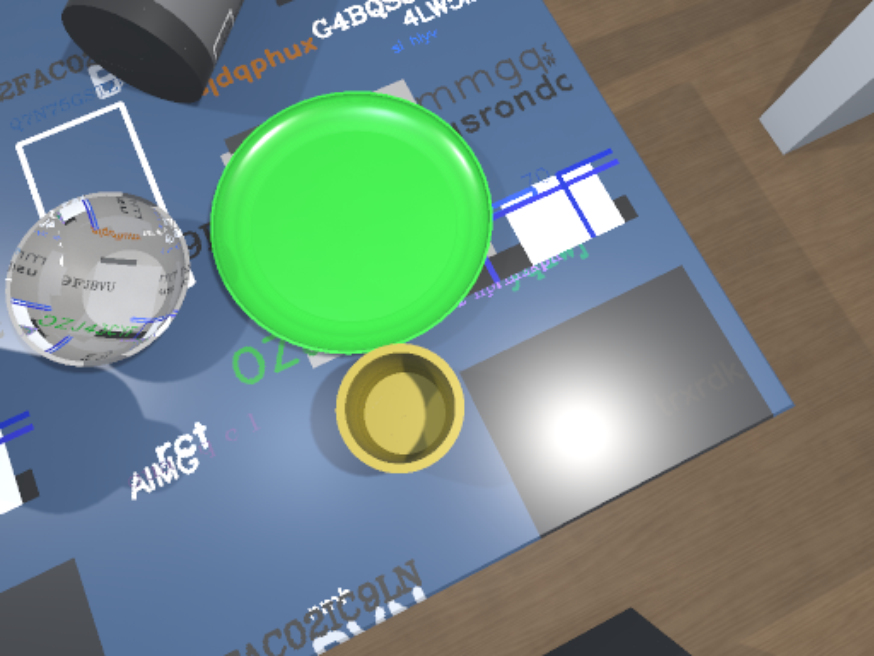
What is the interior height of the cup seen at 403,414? 35 millimetres
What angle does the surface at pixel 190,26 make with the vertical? 25 deg
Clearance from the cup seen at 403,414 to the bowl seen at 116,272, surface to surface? 89 millimetres
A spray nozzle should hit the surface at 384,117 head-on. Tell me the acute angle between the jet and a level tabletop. 69 deg
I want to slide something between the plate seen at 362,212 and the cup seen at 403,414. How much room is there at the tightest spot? 7 millimetres
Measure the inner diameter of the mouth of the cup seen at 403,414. 47 millimetres
